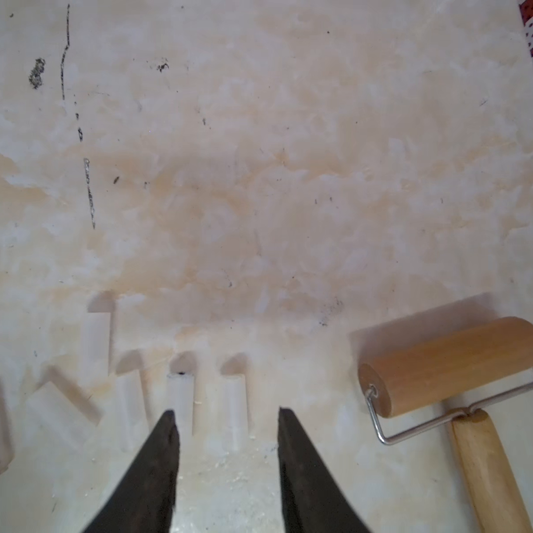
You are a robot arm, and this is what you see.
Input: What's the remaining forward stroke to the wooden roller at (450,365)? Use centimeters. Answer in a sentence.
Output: Along where the gripper points, the separation between its tips and the wooden roller at (450,365) is 6.3 cm.
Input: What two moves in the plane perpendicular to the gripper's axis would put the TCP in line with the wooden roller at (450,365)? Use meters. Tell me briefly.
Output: It's 0.122 m right and 0.034 m down.
